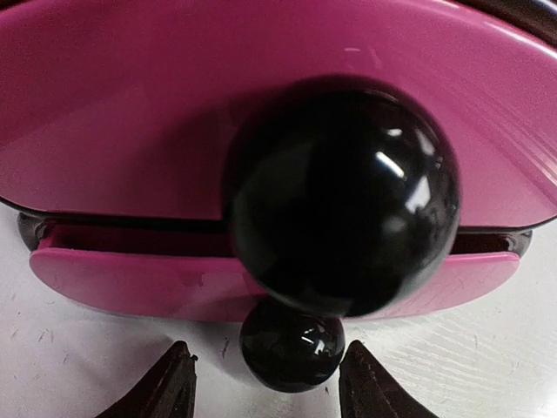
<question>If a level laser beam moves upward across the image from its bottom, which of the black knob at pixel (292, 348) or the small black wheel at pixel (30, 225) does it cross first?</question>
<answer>the black knob</answer>
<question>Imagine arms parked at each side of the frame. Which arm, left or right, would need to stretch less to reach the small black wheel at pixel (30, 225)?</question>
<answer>left</answer>
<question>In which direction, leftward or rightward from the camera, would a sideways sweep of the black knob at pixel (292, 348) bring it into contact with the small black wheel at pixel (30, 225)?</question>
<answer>leftward</answer>
